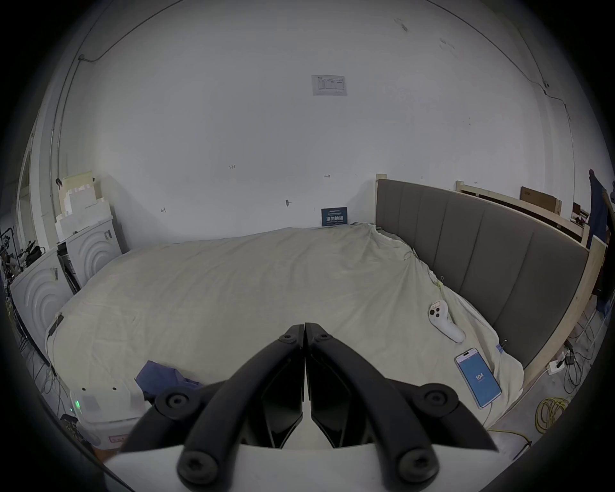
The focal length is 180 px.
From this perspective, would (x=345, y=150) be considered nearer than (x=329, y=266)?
No

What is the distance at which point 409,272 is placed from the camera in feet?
1.869

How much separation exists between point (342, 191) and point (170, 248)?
1252 millimetres

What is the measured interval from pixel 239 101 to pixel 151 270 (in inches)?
45.37

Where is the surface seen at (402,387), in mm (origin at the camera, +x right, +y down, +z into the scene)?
(38, 57, 53)

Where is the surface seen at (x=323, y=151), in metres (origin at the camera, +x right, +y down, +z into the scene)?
(0.099, -0.603, 1.060)

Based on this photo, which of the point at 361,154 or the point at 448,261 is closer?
the point at 448,261

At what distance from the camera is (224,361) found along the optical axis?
34.4 cm

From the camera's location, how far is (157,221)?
113.4cm

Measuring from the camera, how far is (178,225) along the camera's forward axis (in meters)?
1.163

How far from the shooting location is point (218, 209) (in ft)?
3.777

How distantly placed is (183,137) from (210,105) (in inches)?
11.40

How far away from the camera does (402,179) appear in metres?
1.150

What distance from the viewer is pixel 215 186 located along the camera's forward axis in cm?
108.8

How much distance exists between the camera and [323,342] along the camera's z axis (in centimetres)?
8.0

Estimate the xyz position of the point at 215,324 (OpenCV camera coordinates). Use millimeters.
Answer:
(-267, 224, 451)

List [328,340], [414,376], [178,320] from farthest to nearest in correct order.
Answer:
1. [178,320]
2. [414,376]
3. [328,340]

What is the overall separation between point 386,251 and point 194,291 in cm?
79.7

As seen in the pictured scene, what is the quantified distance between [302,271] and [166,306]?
0.532 meters

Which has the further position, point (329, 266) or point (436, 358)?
point (329, 266)

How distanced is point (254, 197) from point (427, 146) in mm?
1333

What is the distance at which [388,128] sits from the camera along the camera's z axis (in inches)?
39.50

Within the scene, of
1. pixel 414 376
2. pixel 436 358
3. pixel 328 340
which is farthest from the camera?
pixel 436 358
